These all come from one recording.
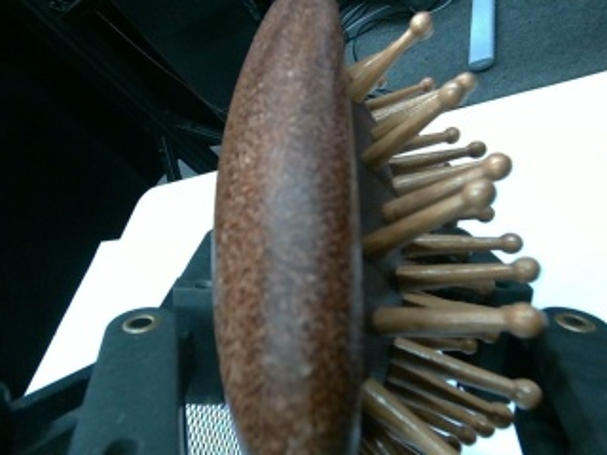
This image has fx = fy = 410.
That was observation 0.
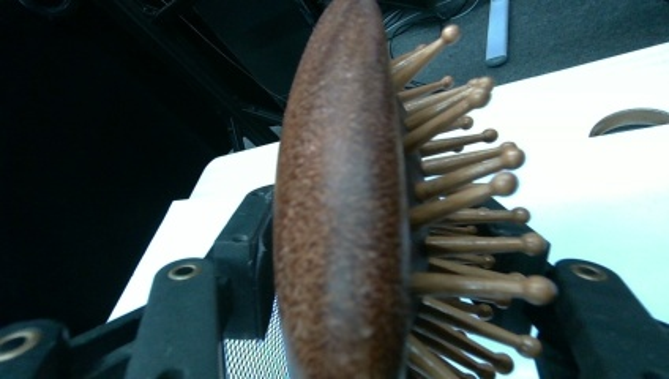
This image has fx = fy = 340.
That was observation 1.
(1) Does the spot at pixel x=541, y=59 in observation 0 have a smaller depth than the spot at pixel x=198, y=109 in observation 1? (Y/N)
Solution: Y
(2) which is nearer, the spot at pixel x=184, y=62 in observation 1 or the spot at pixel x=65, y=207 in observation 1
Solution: spot at pixel x=65, y=207 in observation 1
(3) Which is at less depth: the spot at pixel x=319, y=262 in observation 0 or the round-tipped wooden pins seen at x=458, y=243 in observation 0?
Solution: spot at pixel x=319, y=262 in observation 0
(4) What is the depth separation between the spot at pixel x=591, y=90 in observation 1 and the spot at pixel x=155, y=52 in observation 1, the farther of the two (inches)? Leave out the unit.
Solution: 37.6
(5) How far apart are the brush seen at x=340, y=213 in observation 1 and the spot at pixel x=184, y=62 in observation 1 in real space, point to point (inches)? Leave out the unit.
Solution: 55.7
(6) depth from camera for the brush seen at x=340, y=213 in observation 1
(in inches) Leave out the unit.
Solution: 2.2
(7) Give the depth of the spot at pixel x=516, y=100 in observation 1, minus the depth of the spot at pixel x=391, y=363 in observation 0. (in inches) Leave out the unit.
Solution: 9.2
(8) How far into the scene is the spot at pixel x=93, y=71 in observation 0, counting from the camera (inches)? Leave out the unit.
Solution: 48.2
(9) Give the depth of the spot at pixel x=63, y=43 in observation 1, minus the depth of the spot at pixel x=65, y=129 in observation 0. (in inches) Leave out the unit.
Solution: -8.2
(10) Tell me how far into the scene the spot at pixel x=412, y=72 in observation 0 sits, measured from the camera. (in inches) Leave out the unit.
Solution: 53.7
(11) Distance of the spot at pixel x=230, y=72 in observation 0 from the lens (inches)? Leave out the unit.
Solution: 61.5
